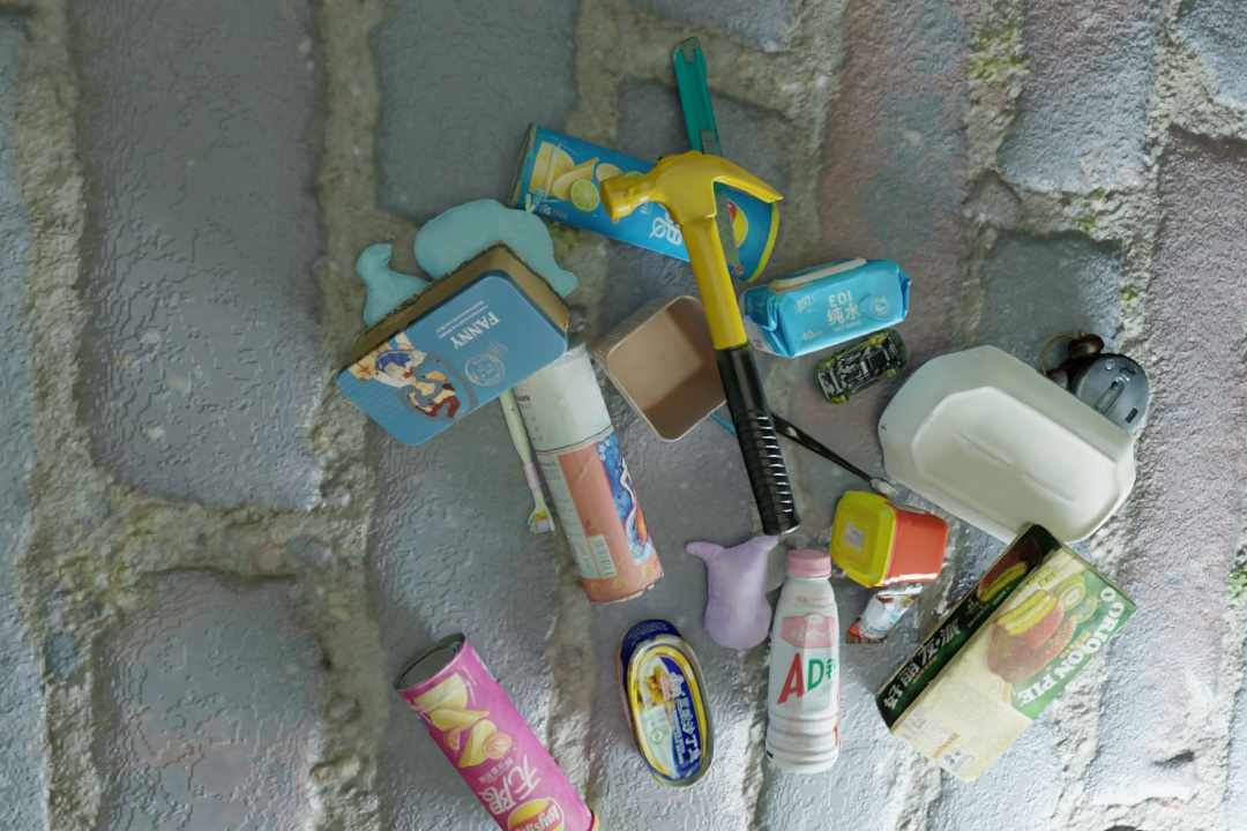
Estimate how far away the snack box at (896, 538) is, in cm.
96.7
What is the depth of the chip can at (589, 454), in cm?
88.1
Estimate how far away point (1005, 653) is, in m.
0.97
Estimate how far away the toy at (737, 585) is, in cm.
95.5
